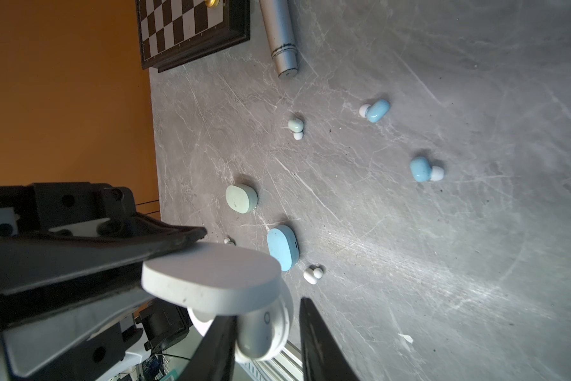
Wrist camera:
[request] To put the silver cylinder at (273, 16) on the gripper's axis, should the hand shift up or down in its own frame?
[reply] Up.
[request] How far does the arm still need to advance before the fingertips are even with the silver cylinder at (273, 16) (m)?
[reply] 0.246 metres.
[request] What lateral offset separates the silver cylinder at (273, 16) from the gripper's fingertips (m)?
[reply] Right 0.011 metres.
